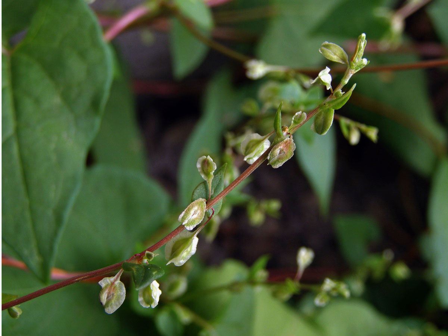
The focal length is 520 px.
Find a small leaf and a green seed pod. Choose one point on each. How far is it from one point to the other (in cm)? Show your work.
Small leaf: pixel (214, 190), depth ≈ 12.2 cm
Green seed pod: pixel (193, 214), depth ≈ 11.3 cm
Offset across the image ≈ 0.7 cm
Depth offset = 12.2 - 11.3 = 0.9 cm
Straight-line distance = sqrt(offset across the image^2 + depth offset^2) = sqrt(0.7^2 + 0.9^2) = 1.1 cm
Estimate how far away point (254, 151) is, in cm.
12.2
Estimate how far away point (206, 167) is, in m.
0.12
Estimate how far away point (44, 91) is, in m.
0.16
